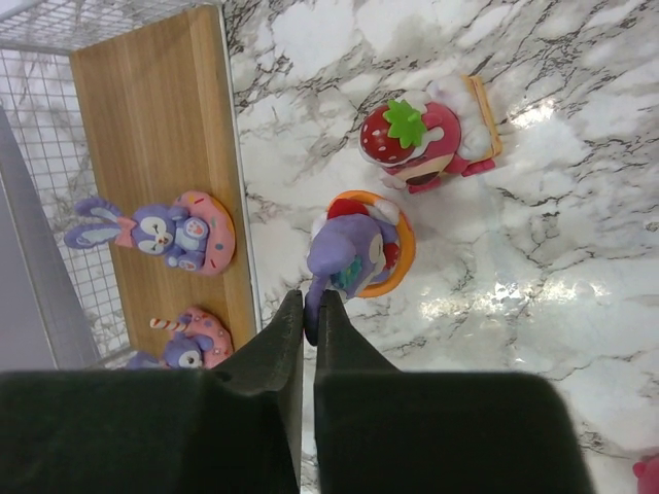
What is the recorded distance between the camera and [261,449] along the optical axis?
0.054m

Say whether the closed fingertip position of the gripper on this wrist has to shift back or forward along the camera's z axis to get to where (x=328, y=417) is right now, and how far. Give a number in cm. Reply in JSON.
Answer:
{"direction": "back", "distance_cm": 11.7}

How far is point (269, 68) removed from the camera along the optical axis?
24.9cm

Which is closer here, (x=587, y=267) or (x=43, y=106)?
(x=587, y=267)

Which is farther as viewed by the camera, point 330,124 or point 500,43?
point 330,124

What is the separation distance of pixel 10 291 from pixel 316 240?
513 millimetres

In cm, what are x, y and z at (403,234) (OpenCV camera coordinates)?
(3.2, -0.7, 18.4)

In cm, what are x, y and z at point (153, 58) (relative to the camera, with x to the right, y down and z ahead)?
(-12.8, -13.8, 28.8)

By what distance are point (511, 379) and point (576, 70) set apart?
17.6 centimetres

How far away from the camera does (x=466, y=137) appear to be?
163 mm

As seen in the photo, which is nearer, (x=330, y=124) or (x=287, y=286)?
(x=330, y=124)

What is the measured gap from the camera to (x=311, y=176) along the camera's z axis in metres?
0.252

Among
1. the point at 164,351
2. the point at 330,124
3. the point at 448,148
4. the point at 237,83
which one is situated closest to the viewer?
the point at 448,148

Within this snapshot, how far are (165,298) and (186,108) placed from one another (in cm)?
17.3

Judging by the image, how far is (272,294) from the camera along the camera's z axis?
0.984 ft

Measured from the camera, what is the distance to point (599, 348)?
184mm

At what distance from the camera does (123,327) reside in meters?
0.457

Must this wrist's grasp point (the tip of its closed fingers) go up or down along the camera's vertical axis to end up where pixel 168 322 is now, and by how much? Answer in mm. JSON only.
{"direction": "down", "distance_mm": 34}

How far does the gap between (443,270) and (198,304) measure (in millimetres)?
210

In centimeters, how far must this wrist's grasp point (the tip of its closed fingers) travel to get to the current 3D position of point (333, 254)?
1.9

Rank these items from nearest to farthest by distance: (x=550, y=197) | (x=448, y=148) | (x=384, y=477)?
(x=384, y=477) → (x=448, y=148) → (x=550, y=197)

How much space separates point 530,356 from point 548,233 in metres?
0.065

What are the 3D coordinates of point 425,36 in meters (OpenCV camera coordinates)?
(0.045, -0.102, 0.192)

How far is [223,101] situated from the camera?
26.6cm

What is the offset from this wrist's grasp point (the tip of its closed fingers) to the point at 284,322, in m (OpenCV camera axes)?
(-0.007, 0.000, -0.038)

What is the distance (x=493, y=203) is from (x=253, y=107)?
163mm

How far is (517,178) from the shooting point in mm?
186
